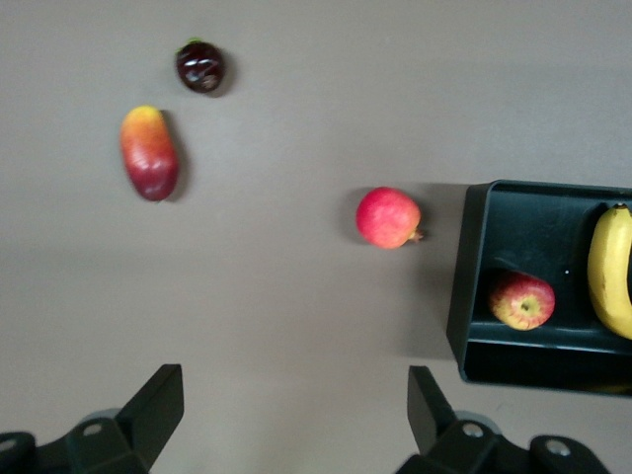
Laying a cloth over one half of the frame, right or left, which half leaves the part of the box at pixel [531, 227] covered?
=> Right
Which piece, left or right, would the apple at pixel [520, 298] land in if the picture were sliced top to bottom at a point between the pinkish fruit at pixel [387, 214] and the apple?
=> Right
If the apple were spun around to face directly toward the pinkish fruit at pixel [387, 214], which side of the picture would it be facing, right or left?
=> Left
Turn the image a quarter turn anticlockwise: which of the apple or the pinkish fruit at pixel [387, 214] is then nearer the right-hand edge?
=> The apple
Turned upside down by a half turn, would the image show the banana in its left half?
=> Yes
